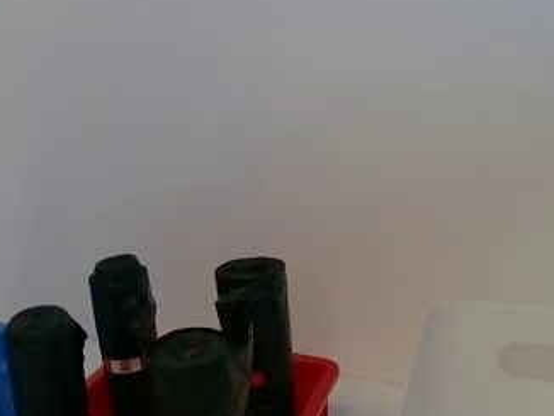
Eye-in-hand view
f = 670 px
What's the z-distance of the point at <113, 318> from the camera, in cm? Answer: 45.8 centimeters
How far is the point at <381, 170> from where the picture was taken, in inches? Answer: 21.8 inches
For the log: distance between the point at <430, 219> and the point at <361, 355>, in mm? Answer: 150 millimeters
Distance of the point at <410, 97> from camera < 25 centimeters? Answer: nope
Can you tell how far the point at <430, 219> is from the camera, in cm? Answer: 55.0 centimeters
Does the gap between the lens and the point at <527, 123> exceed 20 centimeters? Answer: yep
